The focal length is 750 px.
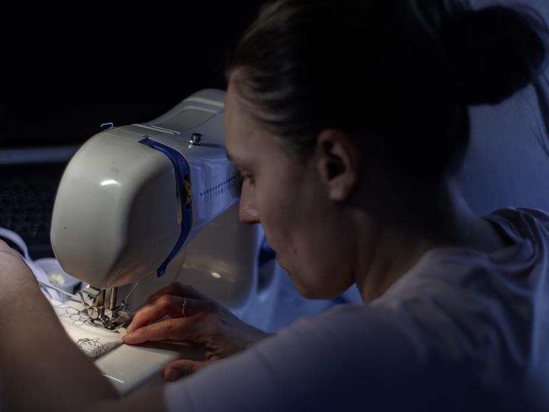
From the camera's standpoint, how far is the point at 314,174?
62 centimetres

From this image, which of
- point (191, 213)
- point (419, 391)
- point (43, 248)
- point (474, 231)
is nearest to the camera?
point (419, 391)

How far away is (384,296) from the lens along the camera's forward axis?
0.59 m

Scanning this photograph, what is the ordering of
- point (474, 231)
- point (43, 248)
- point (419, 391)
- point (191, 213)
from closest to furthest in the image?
1. point (419, 391)
2. point (474, 231)
3. point (191, 213)
4. point (43, 248)

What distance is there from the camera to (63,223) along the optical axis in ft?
2.34

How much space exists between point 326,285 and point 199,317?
0.69 feet

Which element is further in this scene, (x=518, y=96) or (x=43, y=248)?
(x=43, y=248)

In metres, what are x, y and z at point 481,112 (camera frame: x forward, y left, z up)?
(1.31, -0.36, 0.16)

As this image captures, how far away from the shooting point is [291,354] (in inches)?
20.4

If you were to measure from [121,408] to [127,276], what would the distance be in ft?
0.82

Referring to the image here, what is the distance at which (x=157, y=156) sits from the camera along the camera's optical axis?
0.75 metres

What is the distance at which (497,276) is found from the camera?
61cm

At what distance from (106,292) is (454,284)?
1.33 feet

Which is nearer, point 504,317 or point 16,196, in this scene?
point 504,317

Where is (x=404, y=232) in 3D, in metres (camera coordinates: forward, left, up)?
(0.64, -0.11, -0.02)

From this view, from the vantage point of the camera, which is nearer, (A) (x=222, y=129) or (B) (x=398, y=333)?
(B) (x=398, y=333)

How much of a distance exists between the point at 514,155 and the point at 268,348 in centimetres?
93

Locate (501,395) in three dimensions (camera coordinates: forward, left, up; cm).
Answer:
(57, -17, -14)

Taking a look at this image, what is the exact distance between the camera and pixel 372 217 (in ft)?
2.07

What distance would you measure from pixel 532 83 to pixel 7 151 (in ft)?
3.32

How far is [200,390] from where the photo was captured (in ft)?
1.66

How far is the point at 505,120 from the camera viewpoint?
4.28 ft

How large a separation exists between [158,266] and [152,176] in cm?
12
